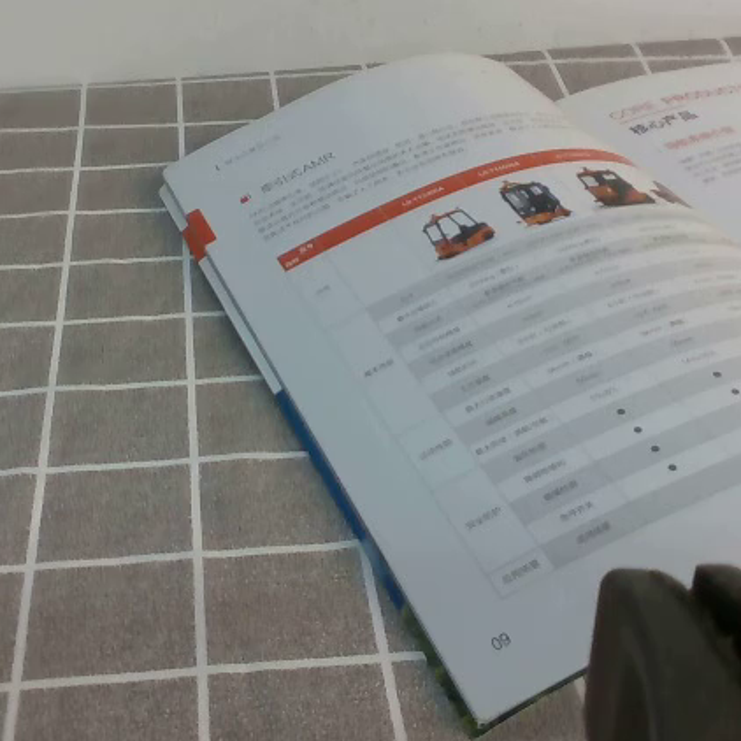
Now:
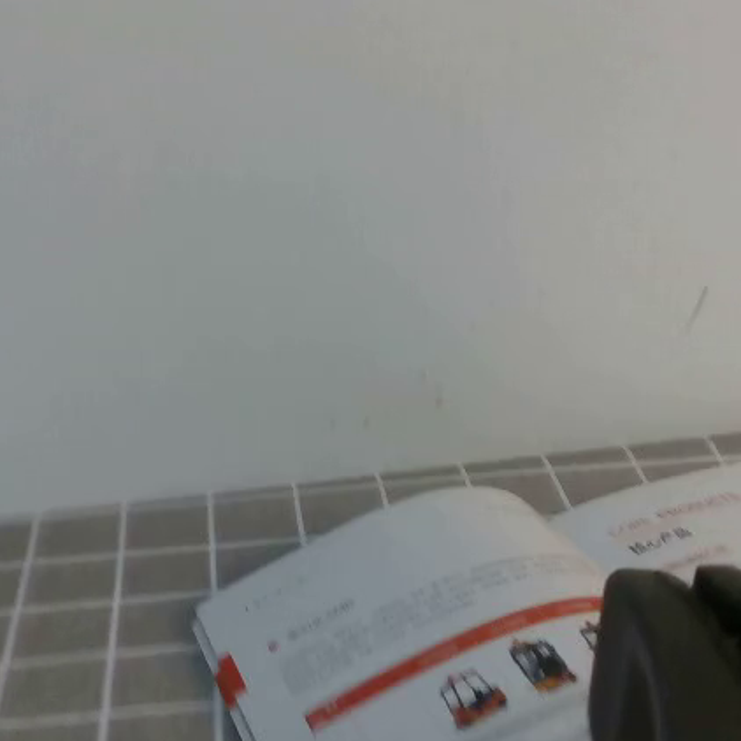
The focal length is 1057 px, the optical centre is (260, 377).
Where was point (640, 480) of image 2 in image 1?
[645, 71]
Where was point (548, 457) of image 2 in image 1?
[549, 51]
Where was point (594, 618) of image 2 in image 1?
[591, 167]
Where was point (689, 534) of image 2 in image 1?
[694, 117]
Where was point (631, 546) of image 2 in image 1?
[632, 128]
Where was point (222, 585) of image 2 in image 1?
[190, 151]
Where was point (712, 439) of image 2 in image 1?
[725, 41]
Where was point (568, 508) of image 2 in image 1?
[566, 95]
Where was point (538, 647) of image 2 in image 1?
[530, 187]
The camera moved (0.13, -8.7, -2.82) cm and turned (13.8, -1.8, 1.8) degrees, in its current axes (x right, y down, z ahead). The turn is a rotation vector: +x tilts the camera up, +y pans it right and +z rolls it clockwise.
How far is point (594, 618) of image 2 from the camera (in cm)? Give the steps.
In image 1: (591, 167)
Lens distortion: small
Without the rotation = (591, 167) rotated by (-13.8, 1.8, -1.8) degrees = (618, 413)
Disparity in y = 413 - 618 = -205 px
Pixels from centre = 413 - 377 = 36 px
Depth = (focal length * move down - pixels from centre * move ahead) / disparity = (1057 * (-8.7) - 36 * (-2.82)) / (-205) = (-9195.9 - (-101.52)) / (-205) = -9094.38 / (-205) = 44.4 cm
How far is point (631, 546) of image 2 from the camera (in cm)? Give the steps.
In image 1: (632, 128)
Lens distortion: small
Without the rotation = (632, 128) rotated by (-13.8, 1.8, -1.8) degrees = (655, 374)
Disparity in y = 374 - 546 = -172 px
Pixels from centre = 374 - 377 = -3 px
Depth = (focal length * move down - pixels from centre * move ahead) / disparity = (1057 * (-8.7) - (-3) * (-2.82)) / (-172) = (-9195.9 - 8.46) / (-172) = -9204.36 / (-172) = 53.5 cm
